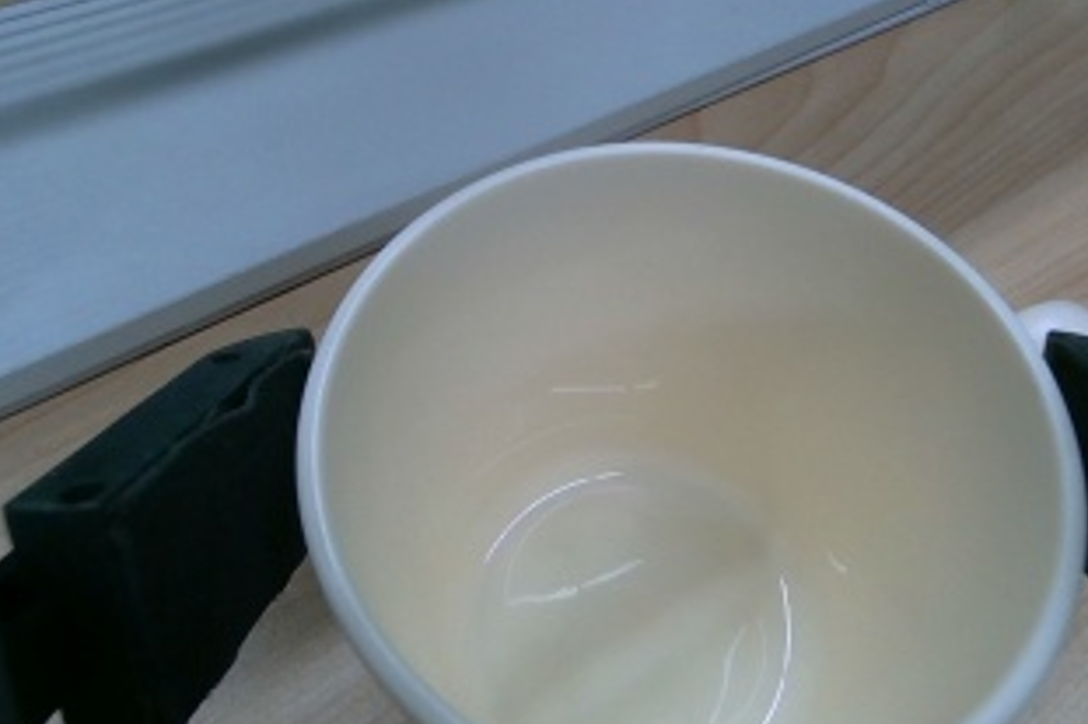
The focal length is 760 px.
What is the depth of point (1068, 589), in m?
0.070
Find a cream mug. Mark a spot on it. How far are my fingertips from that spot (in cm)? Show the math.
Where the fingertips would meet: pixel (659, 365), depth ≈ 11.4 cm
Cream mug: pixel (694, 456), depth ≈ 13.2 cm
Ahead = object depth - fingertip depth = 13.2 - 11.4 = 1.8 cm
Right of the fingertips ≈ 0.8 cm
Down from the fingertips ≈ 1.7 cm
Distance = √(ahead² + right² + down²) = √(1.8² + 0.8² + 1.7²) = 2.6 cm
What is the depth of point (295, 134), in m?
0.217
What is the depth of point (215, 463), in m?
0.070
